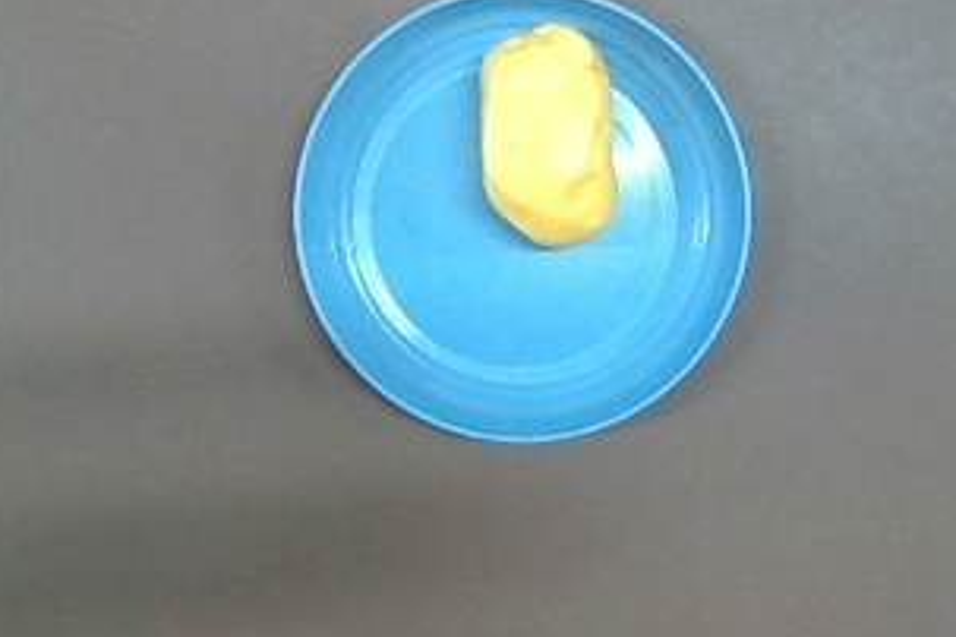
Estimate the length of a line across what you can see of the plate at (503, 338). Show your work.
Real size ≈ 19.7 cm
Edge pixels: (295, 212), (749, 212)
Size in the image = 749 − 295 = 454 px
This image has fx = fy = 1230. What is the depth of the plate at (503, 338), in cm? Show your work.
Distance from the camera = focal length × real size ÷ size in the image = 1230 × 19.7 ÷ 454 = 53.4 cm
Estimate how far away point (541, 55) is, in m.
0.499
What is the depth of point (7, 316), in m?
0.558
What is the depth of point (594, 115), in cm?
49.9
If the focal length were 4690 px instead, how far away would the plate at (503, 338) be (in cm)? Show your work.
Distance from the camera = focal length × real size ÷ size in the image = 4690 × 19.7 ÷ 454 = 203.5 cm
